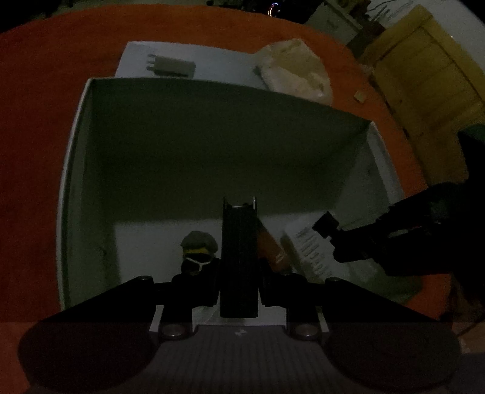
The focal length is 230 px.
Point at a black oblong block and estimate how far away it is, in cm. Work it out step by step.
Pixel: (240, 236)
Opposite edges: (221, 257), (258, 258)
Size in pixels = √((258 − 221)² + (258 − 257)²) = 37 px
Actual size ≈ 2.3 cm
Distance = focal length × actual size / size in pixels = 230 × 2.3 / 37 = 14.3 cm
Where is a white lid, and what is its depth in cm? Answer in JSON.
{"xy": [219, 66], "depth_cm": 35.2}
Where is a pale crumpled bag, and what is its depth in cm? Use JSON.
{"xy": [294, 73], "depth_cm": 32.3}
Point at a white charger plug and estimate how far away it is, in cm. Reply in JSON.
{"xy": [171, 65], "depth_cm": 29.2}
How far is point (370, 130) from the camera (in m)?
0.273
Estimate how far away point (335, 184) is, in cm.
34.9
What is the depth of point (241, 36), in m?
0.472
